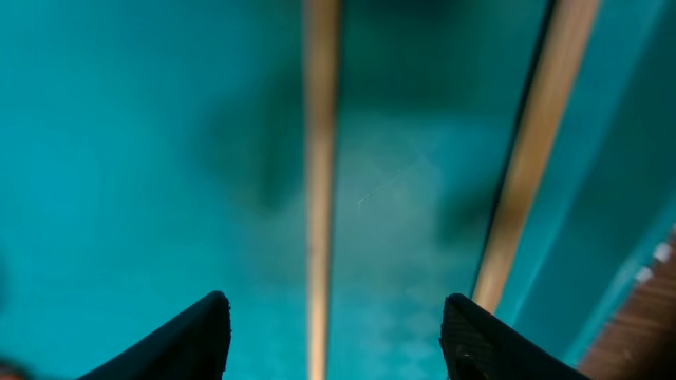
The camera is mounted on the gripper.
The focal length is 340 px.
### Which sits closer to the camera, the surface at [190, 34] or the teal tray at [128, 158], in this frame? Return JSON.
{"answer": "surface at [190, 34]"}

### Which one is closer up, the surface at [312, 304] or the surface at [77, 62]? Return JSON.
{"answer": "surface at [77, 62]"}

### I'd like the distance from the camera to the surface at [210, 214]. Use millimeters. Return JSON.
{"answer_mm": 115}

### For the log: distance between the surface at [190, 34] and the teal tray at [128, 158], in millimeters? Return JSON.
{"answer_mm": 48}

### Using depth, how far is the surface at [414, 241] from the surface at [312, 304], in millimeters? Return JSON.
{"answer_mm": 50}

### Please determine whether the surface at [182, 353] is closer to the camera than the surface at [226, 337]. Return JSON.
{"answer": true}

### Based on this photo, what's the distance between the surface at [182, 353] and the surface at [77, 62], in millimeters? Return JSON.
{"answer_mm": 81}

